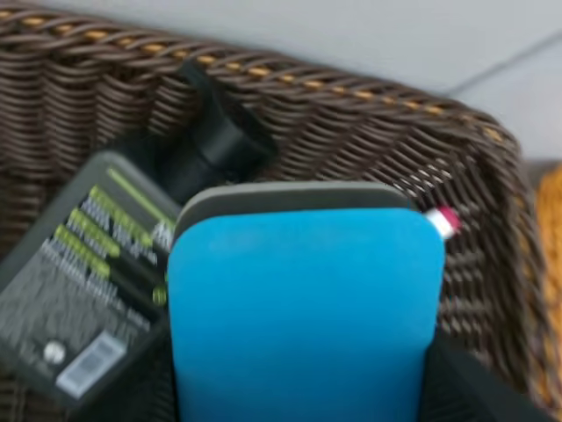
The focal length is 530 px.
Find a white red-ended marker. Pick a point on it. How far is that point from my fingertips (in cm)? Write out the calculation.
Where the fingertips would meet: at (300, 344), depth ≈ 12.4 cm
White red-ended marker: at (443, 222), depth ≈ 25.9 cm
Forward = object depth − fingertip depth = 25.9 − 12.4 = 13.5 cm
Right of the fingertips ≈ 7.3 cm
Down from the fingertips ≈ -2.6 cm
Total distance = √(forward² + right² + down²) = √(13.5² + 7.3² + (-2.6)²) = 15.6 cm
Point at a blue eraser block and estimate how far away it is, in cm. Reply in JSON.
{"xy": [303, 307], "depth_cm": 10.2}
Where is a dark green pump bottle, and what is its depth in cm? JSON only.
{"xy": [83, 282], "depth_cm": 18.5}
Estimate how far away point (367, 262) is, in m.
0.100
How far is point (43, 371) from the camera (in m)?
0.194
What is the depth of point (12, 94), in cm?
21.2
